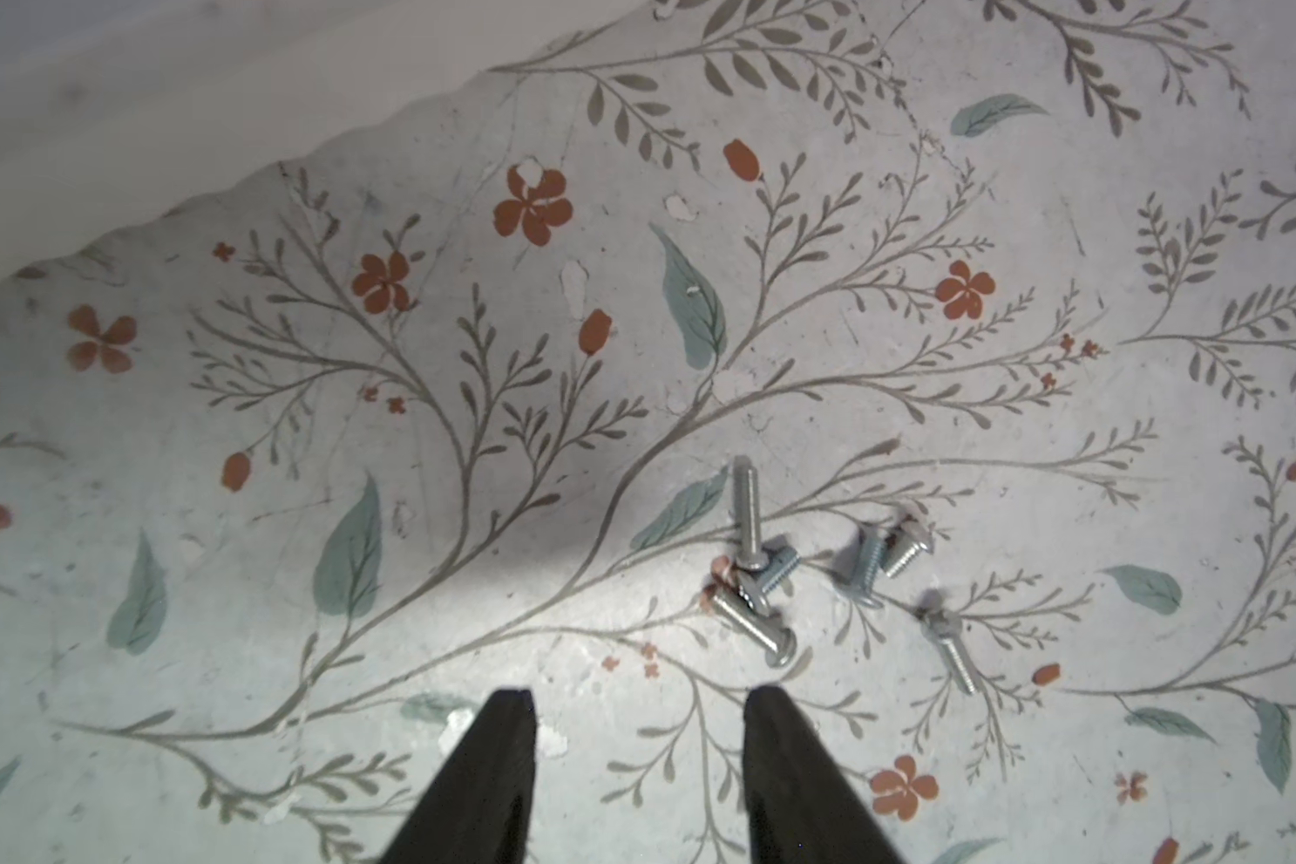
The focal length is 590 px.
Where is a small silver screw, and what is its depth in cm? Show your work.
Pixel: (762, 629)
Opposite edges: (710, 585), (791, 658)
Size in pixels = √((791 − 710)² + (658 − 585)²) = 109 px
Real size ≈ 2.5 cm
Distance from the camera = focal length × real size / size in pixels = 590 × 2.5 / 109 = 13.5 cm
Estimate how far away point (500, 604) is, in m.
0.134
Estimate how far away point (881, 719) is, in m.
0.150
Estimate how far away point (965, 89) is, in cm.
13.6
